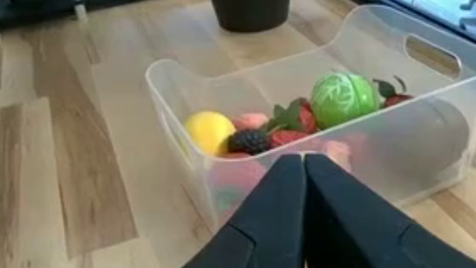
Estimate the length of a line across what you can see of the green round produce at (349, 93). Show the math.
Physical size ≈ 4.6 cm
Edge pixels: (311, 107), (372, 86)
Apparent size = sqrt((372 - 311)^2 + (107 - 86)^2) = 65 px
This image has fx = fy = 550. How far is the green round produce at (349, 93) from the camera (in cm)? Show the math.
Distance from the camera = focal length * physical size / apparent size = 550 * 4.6 / 65 = 38.9 cm
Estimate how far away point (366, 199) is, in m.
0.083
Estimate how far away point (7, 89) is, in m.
0.548
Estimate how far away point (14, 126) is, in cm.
47.7
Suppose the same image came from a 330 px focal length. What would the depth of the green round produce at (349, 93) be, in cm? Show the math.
Distance from the camera = focal length * physical size / apparent size = 330 * 4.6 / 65 = 23.4 cm
